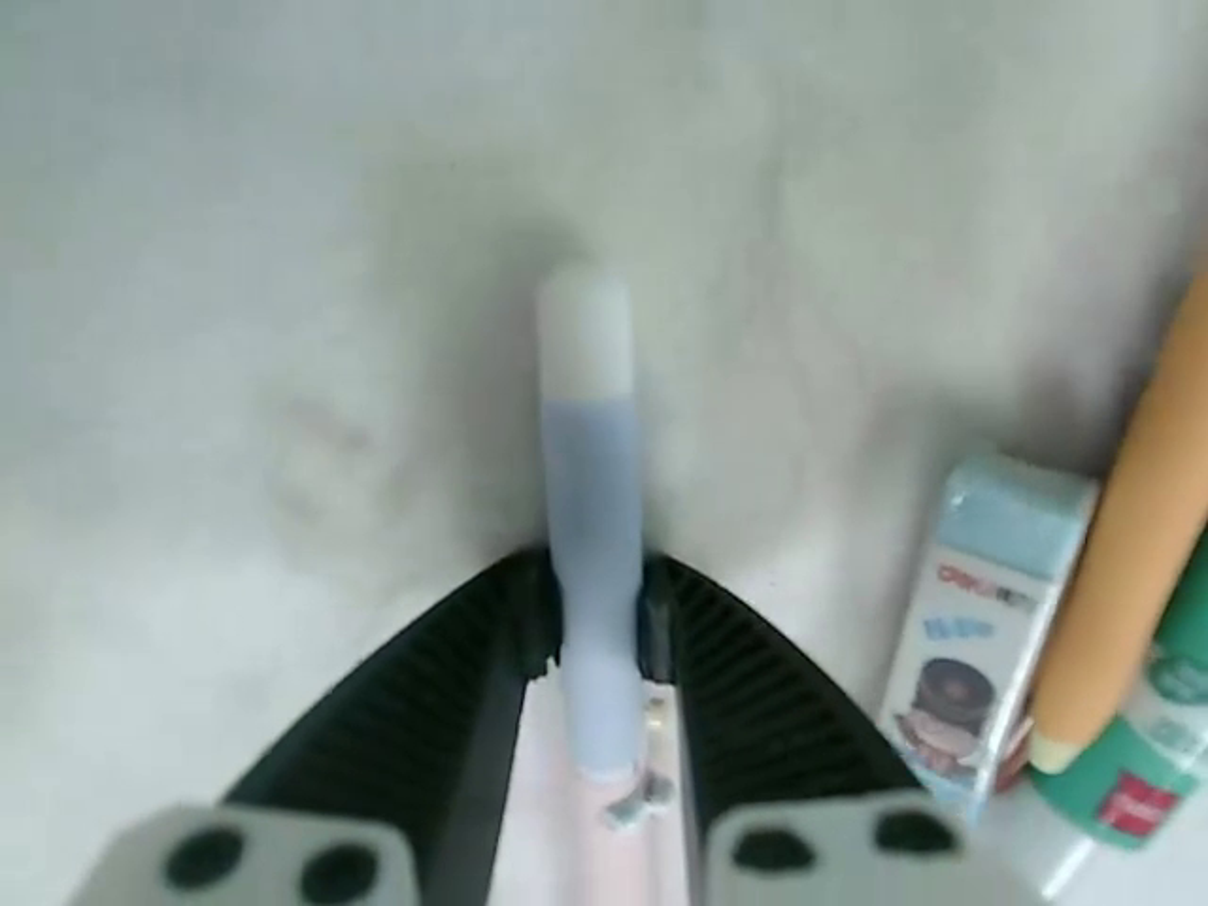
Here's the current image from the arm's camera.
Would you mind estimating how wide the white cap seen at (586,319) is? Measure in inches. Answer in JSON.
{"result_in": 0.5}
